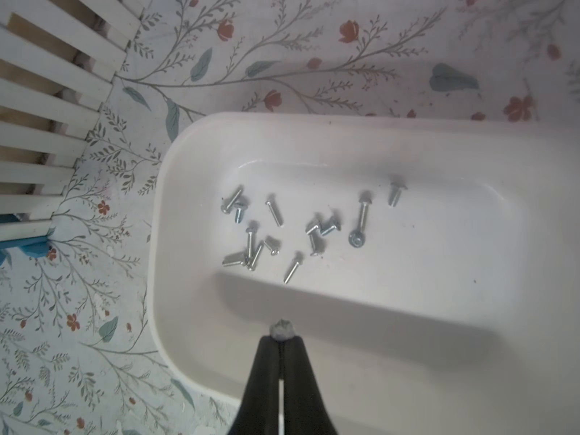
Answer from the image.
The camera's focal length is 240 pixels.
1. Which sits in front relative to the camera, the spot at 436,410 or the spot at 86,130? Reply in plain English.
Between the spot at 436,410 and the spot at 86,130, the lens is nearest to the spot at 436,410.
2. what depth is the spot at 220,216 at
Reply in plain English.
By my estimate, the spot at 220,216 is 21.5 cm from the camera.
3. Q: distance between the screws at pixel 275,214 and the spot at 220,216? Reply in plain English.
Between the screws at pixel 275,214 and the spot at 220,216, the distance is 5.1 cm.
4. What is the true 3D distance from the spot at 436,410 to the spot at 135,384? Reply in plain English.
The vector from the spot at 436,410 to the spot at 135,384 has a length of 27.5 cm.
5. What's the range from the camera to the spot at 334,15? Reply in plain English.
From the viewpoint of this photo, the spot at 334,15 is 19.3 cm away.
